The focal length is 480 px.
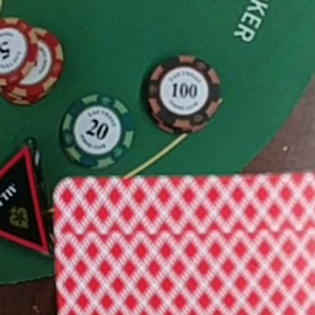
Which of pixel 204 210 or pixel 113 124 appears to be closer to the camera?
pixel 204 210

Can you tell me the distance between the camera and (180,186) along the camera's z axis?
2.96 inches

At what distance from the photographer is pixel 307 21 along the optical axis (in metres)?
0.268

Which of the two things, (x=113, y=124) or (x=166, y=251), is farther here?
(x=113, y=124)

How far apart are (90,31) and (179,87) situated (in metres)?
0.064

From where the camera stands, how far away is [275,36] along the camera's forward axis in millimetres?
268

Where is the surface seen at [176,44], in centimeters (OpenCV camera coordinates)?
(1.0, -6.5, 27.2)

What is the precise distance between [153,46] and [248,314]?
0.720ft

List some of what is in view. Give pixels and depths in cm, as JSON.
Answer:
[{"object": "black-red triangle marker", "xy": [10, 207], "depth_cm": 26.3}]

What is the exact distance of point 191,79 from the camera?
0.260 meters

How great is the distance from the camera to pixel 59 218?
0.248 feet

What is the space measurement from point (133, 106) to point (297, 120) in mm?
95

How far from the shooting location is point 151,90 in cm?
26.1

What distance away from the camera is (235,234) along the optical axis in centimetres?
7.4

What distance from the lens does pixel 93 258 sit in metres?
0.075

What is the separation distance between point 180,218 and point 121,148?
0.629 ft

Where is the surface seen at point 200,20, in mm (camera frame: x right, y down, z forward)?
(24, -80, 271)

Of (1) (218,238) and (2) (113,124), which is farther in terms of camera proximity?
(2) (113,124)
